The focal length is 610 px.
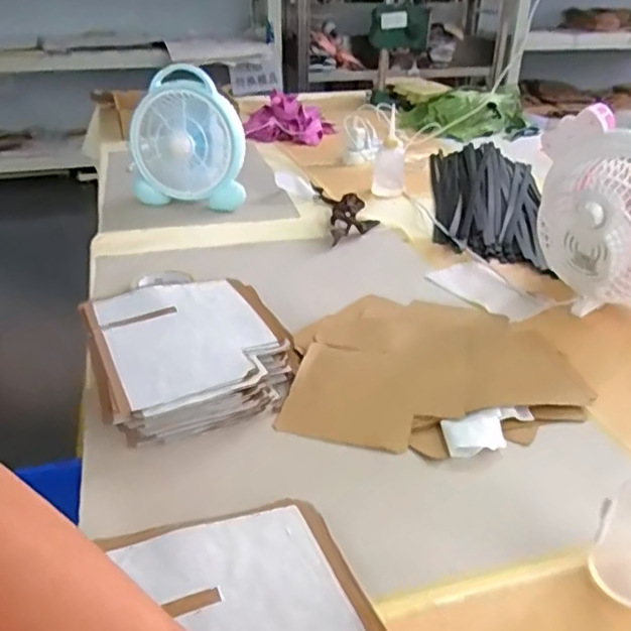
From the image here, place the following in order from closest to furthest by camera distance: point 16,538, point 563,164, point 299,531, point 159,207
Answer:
point 16,538 < point 299,531 < point 563,164 < point 159,207

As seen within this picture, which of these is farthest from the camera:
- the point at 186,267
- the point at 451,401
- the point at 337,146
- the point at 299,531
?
the point at 337,146

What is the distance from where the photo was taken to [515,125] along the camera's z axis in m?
1.676

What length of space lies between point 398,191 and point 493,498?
771 millimetres

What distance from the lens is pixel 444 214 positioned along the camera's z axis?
1139 mm

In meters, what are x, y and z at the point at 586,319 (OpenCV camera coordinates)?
(0.374, 0.005, 0.847)

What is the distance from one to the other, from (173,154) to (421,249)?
476mm

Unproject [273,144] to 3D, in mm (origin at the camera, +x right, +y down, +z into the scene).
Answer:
(-104, -426, 1530)

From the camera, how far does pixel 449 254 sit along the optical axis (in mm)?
1030

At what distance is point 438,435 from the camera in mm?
635

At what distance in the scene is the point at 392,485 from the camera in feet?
1.954

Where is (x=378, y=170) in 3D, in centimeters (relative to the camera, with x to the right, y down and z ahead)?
(12.6, -28.9, 122.5)

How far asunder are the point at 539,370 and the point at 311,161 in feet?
2.932

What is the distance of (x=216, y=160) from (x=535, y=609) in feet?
2.938

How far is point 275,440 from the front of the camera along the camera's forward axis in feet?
2.076

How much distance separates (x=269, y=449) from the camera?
0.623 meters

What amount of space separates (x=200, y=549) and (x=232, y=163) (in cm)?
77.9

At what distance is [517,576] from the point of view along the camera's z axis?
499mm

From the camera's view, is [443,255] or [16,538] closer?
[16,538]

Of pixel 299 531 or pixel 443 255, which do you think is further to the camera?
pixel 443 255

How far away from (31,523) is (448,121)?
1.558m

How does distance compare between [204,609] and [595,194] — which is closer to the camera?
[204,609]

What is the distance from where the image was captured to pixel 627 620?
1.514ft
